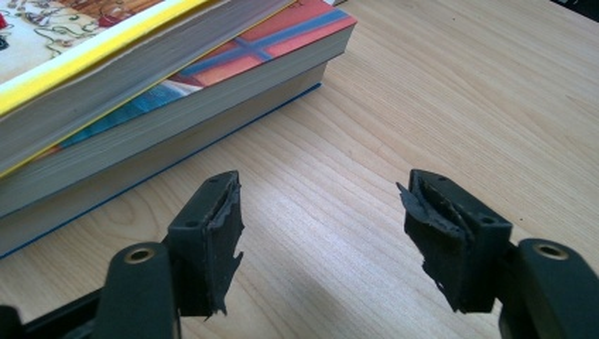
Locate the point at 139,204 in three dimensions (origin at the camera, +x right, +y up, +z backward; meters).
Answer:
(-0.072, -0.015, -0.138)

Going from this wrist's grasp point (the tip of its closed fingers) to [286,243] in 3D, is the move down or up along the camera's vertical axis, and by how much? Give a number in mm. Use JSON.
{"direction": "down", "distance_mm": 25}

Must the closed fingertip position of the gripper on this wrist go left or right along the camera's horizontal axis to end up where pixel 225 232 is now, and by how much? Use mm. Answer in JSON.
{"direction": "left", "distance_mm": 28}

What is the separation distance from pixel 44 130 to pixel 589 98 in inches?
14.25

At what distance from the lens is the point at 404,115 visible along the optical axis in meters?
0.204

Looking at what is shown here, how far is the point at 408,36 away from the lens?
0.261 meters

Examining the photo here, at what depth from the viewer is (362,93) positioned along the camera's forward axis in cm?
20.8

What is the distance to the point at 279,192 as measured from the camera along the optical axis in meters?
0.154

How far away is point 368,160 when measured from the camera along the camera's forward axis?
0.579ft

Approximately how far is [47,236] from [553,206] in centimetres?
26.1

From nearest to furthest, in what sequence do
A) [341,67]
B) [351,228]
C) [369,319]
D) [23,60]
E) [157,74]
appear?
1. [23,60]
2. [157,74]
3. [369,319]
4. [351,228]
5. [341,67]

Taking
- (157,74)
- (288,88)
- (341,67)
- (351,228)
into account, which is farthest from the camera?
(341,67)

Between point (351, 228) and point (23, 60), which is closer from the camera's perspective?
point (23, 60)

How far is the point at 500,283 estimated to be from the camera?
0.222 feet

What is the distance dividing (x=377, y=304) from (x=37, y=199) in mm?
133

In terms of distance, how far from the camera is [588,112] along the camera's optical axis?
24.4 cm

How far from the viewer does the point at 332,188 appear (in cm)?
16.1

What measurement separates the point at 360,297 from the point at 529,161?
0.154 metres

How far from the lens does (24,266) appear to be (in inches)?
4.60

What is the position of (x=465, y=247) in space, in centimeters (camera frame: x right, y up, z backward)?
(3.8, -1.8, -6.9)

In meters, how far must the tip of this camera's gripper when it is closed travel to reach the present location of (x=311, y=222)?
0.040

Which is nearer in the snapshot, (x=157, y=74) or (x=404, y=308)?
(x=157, y=74)

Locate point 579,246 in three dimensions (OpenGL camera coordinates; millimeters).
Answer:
(156, -42, -169)

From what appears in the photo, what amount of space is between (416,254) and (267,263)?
2.84 inches

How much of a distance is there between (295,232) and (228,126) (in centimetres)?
6.6

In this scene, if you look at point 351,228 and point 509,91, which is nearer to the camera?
point 351,228

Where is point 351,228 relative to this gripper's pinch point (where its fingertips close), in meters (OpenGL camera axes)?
(0.017, -0.020, -0.038)
